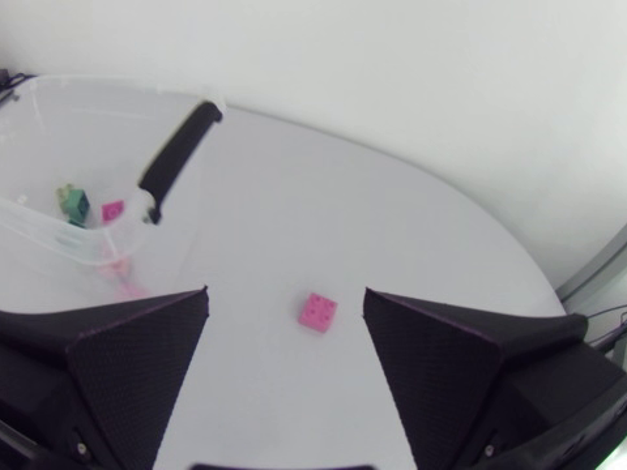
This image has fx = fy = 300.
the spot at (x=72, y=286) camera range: 25.3cm
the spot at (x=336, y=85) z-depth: 48.2cm
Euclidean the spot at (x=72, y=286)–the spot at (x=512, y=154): 75.1cm
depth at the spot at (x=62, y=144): 26.9cm
